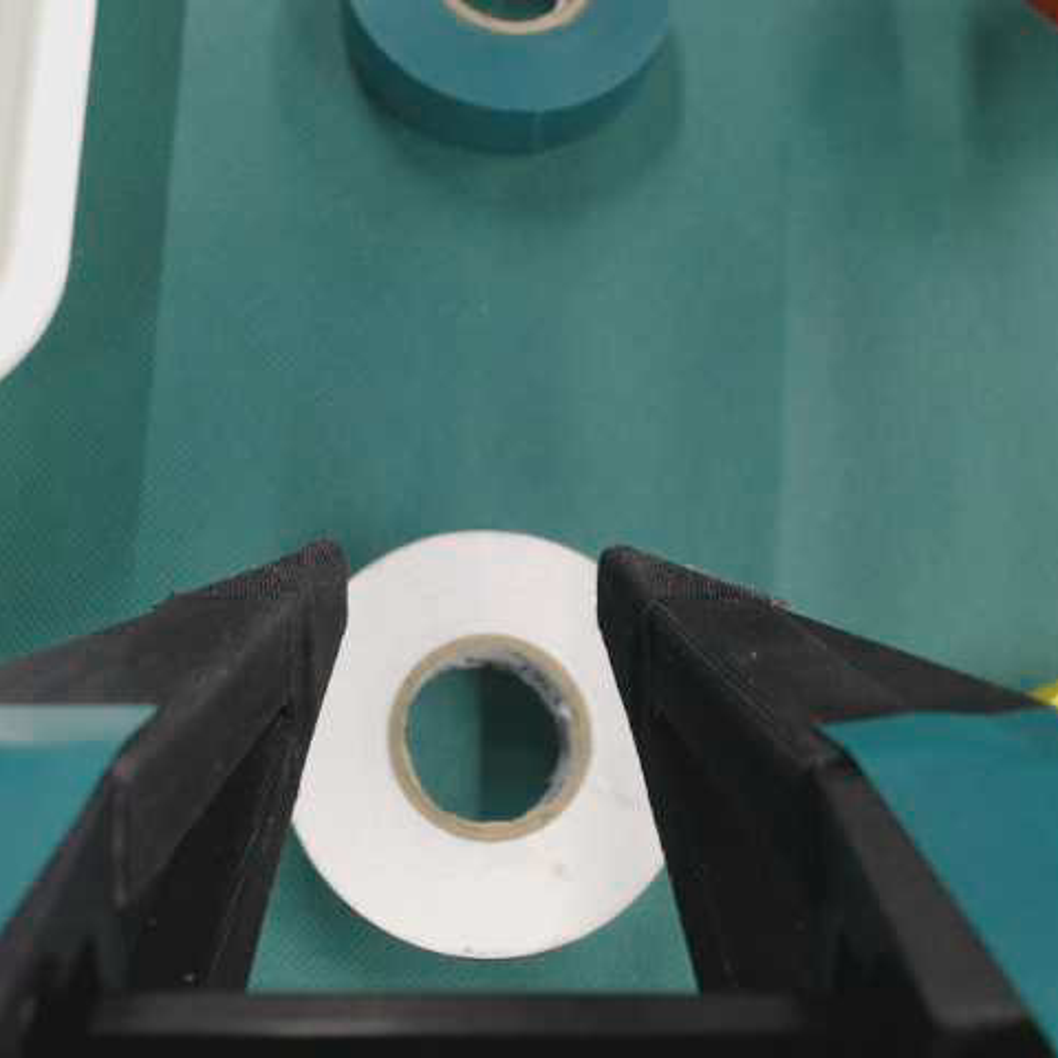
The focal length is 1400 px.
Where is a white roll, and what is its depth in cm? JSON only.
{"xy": [459, 600], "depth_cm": 26.0}
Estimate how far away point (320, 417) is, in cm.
28.4
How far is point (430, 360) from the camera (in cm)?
28.9
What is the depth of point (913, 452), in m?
0.294
